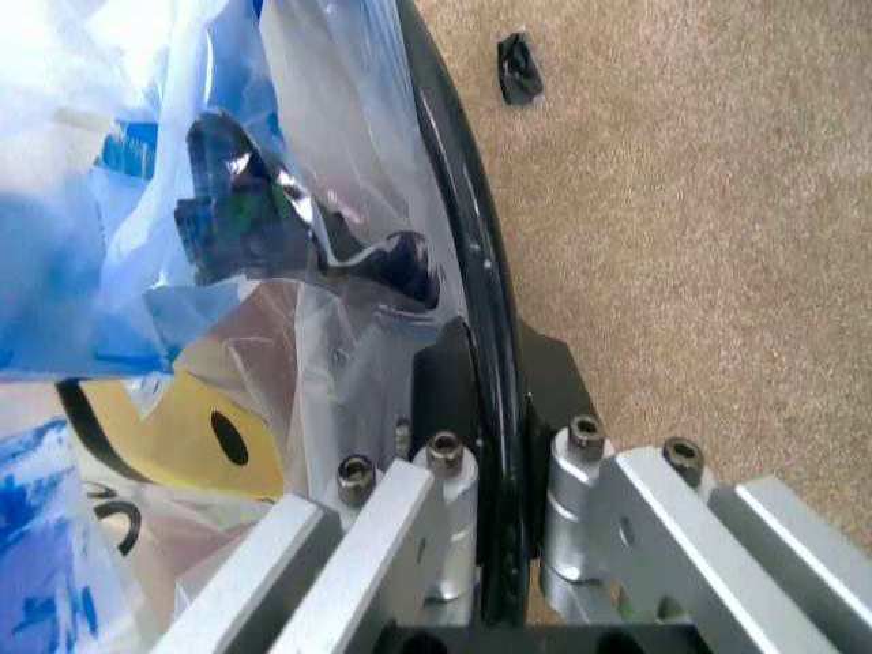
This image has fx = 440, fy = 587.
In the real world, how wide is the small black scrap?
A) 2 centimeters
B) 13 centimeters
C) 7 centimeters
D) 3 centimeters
D
